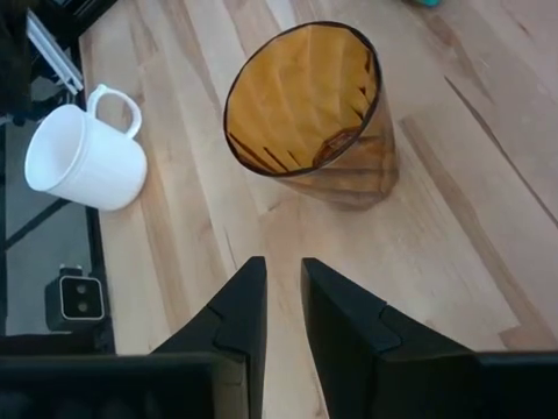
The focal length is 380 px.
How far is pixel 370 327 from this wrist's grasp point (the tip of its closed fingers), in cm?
4.2

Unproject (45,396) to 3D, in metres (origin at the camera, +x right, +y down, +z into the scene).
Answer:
(-0.022, 0.018, 0.034)

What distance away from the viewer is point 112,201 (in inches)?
14.80

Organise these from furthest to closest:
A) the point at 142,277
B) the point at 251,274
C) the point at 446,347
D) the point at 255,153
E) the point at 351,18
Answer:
the point at 142,277 → the point at 351,18 → the point at 255,153 → the point at 251,274 → the point at 446,347

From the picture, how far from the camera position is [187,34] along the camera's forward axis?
438mm

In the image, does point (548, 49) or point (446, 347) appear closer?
point (446, 347)

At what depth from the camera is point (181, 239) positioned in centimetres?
35.7

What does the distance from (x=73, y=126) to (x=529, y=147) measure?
37.4cm

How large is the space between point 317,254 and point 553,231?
14.7 cm

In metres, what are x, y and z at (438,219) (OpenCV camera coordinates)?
(0.106, 0.007, 0.259)

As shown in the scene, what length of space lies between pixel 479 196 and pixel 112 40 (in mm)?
500

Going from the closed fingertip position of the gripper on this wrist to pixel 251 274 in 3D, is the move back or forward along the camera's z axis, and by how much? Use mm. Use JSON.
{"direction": "back", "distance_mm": 18}

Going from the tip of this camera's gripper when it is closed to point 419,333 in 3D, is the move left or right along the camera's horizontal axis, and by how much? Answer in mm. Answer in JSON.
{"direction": "right", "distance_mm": 20}

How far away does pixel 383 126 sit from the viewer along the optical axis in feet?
0.646

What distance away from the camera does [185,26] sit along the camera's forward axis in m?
0.445

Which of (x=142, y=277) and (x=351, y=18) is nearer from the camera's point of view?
(x=351, y=18)

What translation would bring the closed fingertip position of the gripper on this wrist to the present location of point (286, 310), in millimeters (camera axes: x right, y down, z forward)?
(1, 58, 181)

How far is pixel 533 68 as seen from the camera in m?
0.259

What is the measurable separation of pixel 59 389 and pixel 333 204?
271mm

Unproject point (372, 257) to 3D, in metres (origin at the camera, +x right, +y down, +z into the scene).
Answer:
(0.065, 0.034, 0.272)

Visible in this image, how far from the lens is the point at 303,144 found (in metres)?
0.289

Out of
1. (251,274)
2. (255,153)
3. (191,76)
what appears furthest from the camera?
(191,76)

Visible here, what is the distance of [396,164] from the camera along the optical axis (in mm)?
271

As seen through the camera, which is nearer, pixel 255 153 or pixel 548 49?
pixel 255 153

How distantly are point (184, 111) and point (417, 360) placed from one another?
39.3 cm

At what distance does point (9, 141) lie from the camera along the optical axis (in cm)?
237.0

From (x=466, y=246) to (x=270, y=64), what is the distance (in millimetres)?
167
